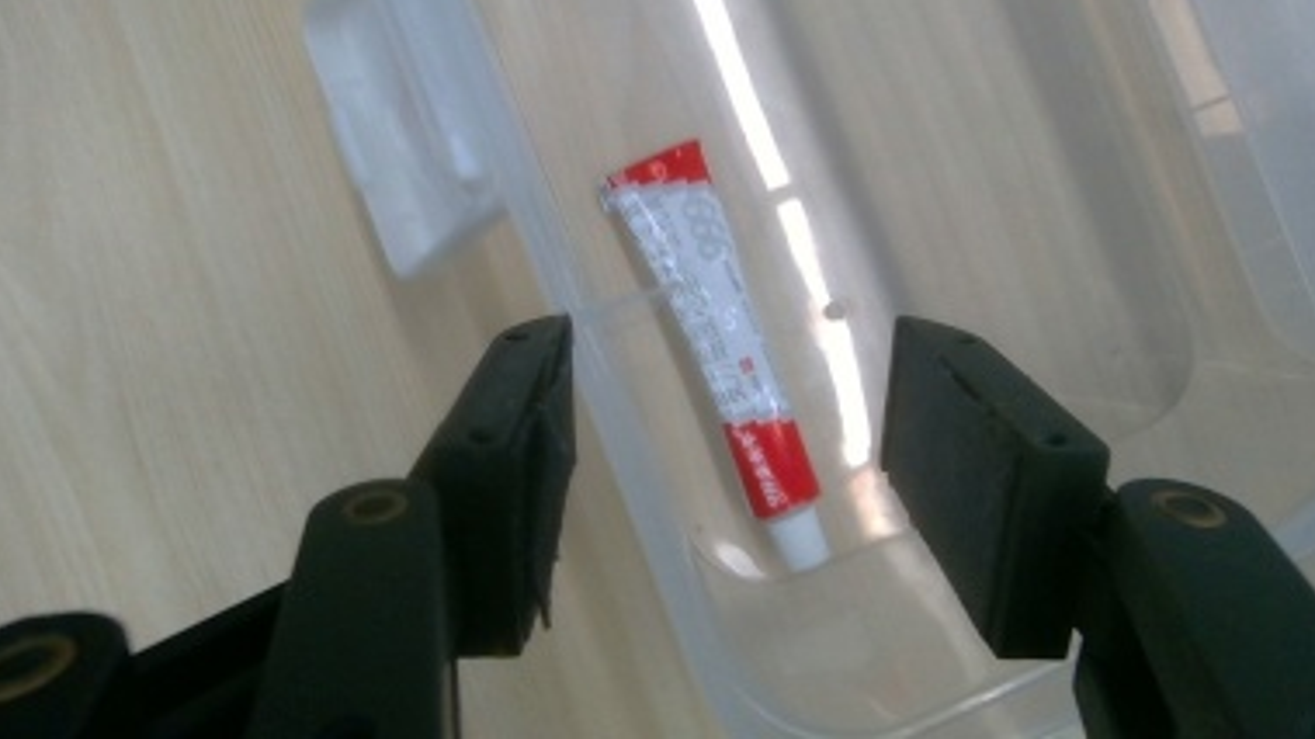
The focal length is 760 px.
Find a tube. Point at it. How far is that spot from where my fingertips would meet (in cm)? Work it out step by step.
Where the fingertips would meet: at (721, 366), depth ~ 11.2 cm
Tube: at (660, 192), depth ~ 22.0 cm
Ahead = object depth - fingertip depth = 22.0 - 11.2 = 10.8 cm
Right of the fingertips ~ -0.9 cm
Down from the fingertips ~ -4.4 cm
Straight-line distance = sqrt(ahead**2 + right**2 + down**2) = sqrt(10.8**2 + (-0.9)**2 + (-4.4)**2) = 11.7 cm
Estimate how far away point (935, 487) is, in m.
0.090
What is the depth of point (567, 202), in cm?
23.2
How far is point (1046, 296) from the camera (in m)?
0.240
